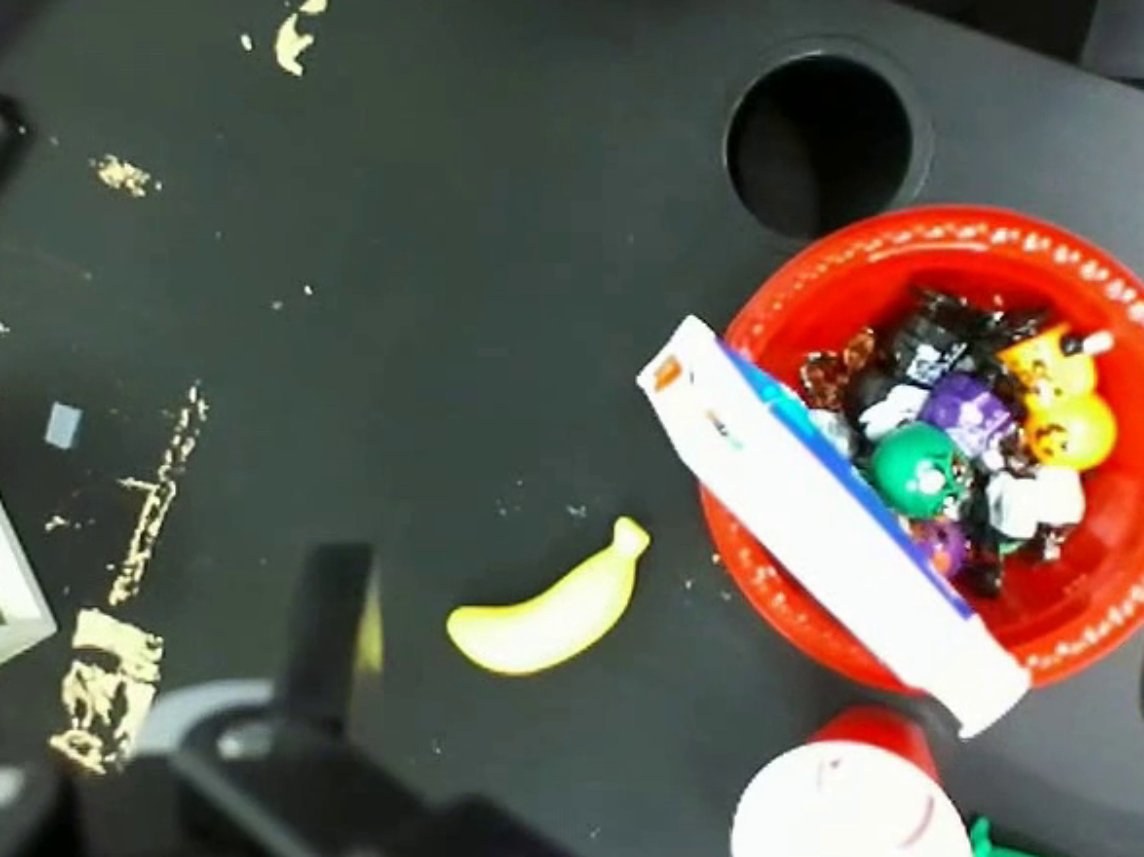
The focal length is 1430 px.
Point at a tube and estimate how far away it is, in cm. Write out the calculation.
Location: (831, 522)
Edge pixels: (657, 353), (1012, 707)
Apparent size = √((1012 − 657)² + (707 − 353)²) = 501 px
Real size ≈ 17.3 cm
Distance from the camera = focal length × real size ÷ apparent size = 1430 × 17.3 ÷ 501 = 49.4 cm
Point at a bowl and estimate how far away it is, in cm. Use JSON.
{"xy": [1129, 515], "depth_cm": 50.5}
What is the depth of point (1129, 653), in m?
0.545
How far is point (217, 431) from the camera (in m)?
0.663
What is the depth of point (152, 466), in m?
0.676
